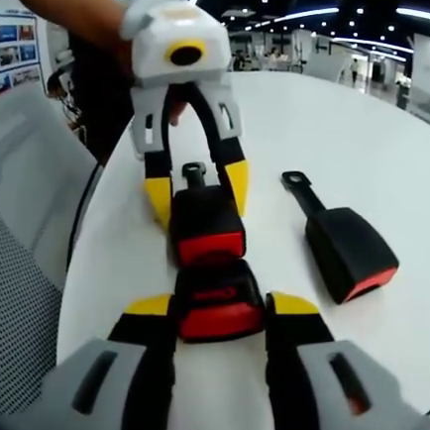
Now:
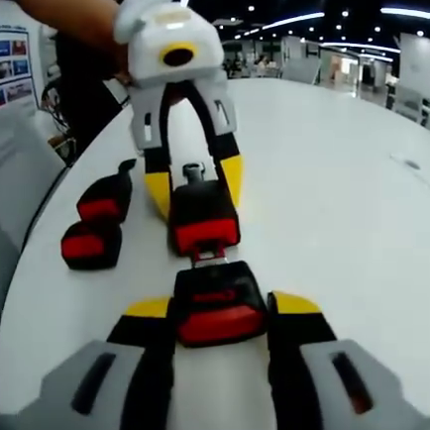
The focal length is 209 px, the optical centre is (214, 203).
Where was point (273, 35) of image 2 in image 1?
[284, 28]
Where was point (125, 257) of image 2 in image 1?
hidden
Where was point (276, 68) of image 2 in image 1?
[287, 61]
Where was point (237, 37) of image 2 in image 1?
[247, 28]
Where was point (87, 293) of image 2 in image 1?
[228, 375]
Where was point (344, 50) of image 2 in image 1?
[354, 46]
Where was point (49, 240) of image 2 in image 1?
[108, 284]
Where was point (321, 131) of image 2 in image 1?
[379, 141]
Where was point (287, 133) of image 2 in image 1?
[354, 141]
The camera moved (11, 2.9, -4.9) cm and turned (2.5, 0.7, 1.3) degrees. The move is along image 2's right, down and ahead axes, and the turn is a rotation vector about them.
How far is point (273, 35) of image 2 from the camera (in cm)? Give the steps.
In image 1: (284, 28)
Lens distortion: too large to triangulate
Depth ≈ 423.0 cm
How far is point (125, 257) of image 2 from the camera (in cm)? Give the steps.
In image 1: hidden, so can't triangulate
Depth ≈ 16.4 cm
